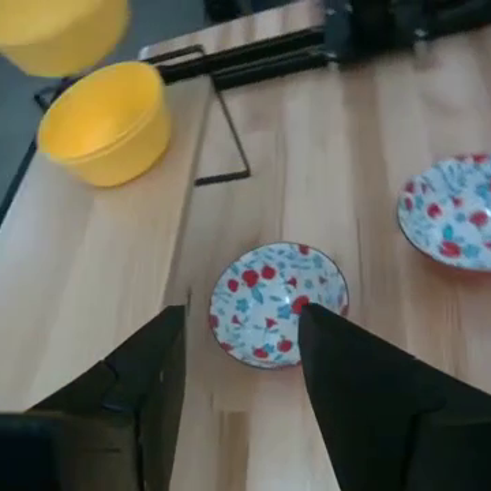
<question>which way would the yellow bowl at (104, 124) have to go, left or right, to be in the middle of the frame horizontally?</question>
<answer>right</answer>
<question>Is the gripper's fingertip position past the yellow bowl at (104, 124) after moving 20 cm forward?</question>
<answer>no</answer>
